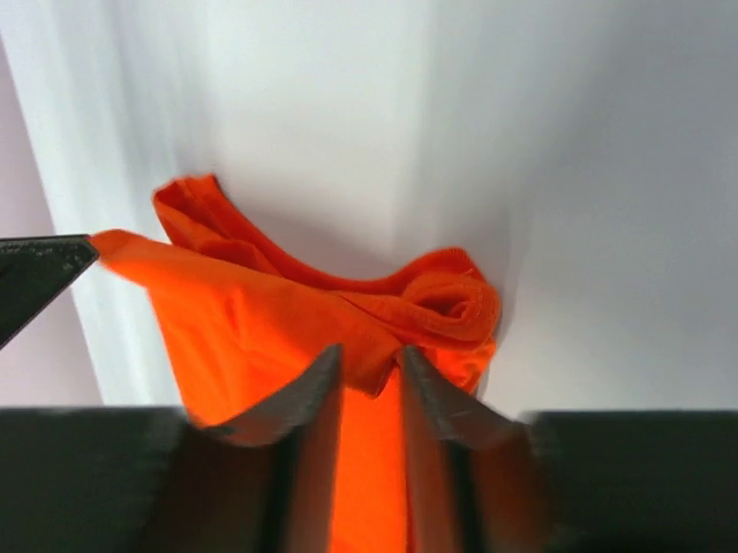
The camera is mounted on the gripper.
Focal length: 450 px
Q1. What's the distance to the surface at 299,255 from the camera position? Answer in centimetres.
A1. 26.2 cm.

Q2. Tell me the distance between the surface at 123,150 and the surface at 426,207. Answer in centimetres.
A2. 29.3 cm.

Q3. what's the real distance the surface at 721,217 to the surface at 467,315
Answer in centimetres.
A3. 8.4 cm.

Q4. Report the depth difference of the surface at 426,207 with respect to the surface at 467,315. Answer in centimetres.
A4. 2.7 cm.

